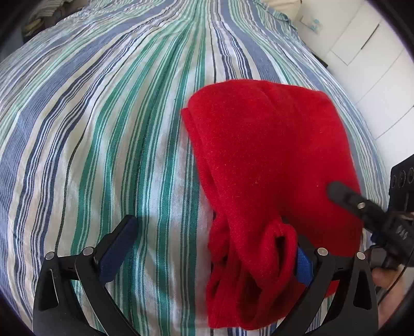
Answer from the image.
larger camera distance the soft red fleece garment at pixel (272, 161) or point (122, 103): point (122, 103)
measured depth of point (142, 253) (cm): 8.5
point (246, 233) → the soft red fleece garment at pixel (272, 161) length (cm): 5.3
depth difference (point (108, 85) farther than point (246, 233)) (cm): 4.9
